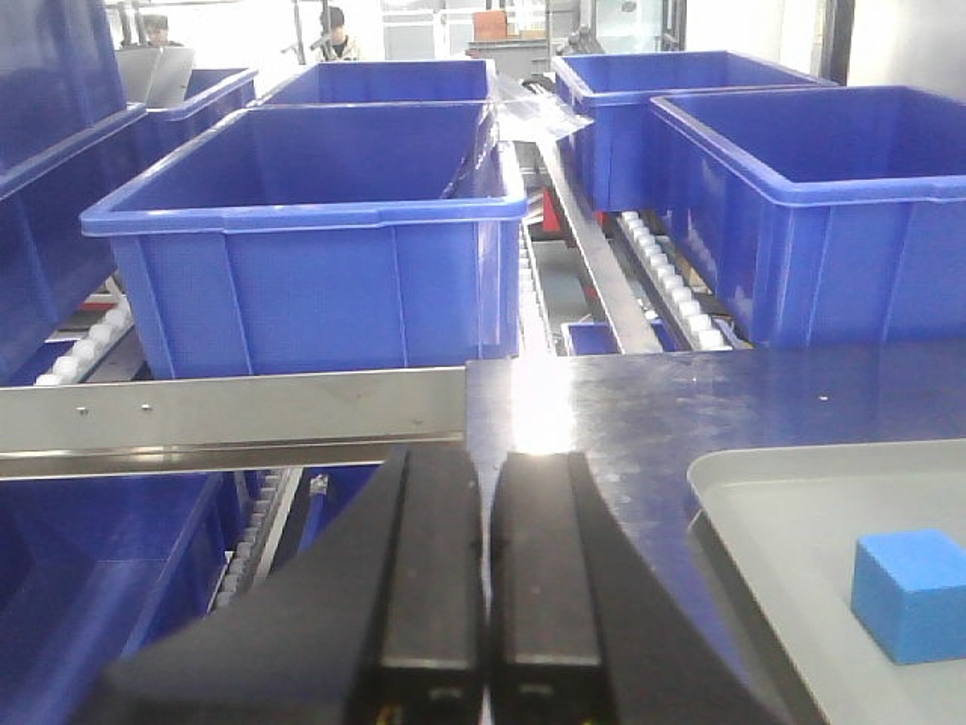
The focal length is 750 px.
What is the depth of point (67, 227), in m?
0.804
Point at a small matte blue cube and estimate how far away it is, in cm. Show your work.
Location: (910, 573)
Edges: (908, 532), (908, 662)
Size in the image = 662 - 532 = 130 px
Actual size ~ 5.0 cm
Depth = focal length * actual size / size in the image = 750 * 5.0 / 130 = 28.8 cm
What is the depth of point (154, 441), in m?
0.675
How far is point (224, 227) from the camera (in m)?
0.579
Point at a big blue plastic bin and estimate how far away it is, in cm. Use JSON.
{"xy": [817, 212], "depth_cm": 59.5}
